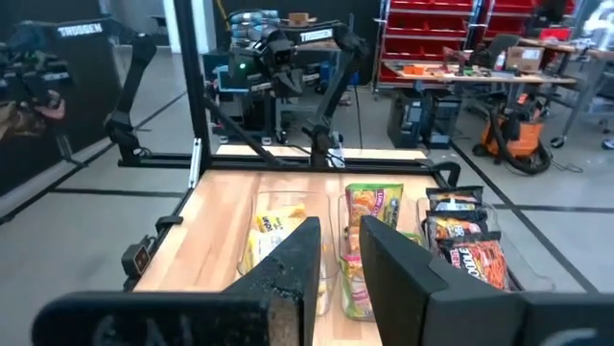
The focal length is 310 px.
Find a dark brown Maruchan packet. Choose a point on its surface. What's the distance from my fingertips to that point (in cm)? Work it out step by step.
Where the fingertips would meet: at (338, 226), depth ≈ 10.9 cm
Dark brown Maruchan packet: at (448, 198), depth ≈ 65.4 cm
Ahead = object depth − fingertip depth = 65.4 − 10.9 = 54.5 cm
Right of the fingertips ≈ 28.7 cm
Down from the fingertips ≈ 3.3 cm
Total distance = √(ahead² + right² + down²) = √(54.5² + 28.7² + 3.3²) = 61.7 cm
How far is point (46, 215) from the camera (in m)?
2.062
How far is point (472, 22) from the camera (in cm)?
431.5
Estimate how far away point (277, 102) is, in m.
3.123
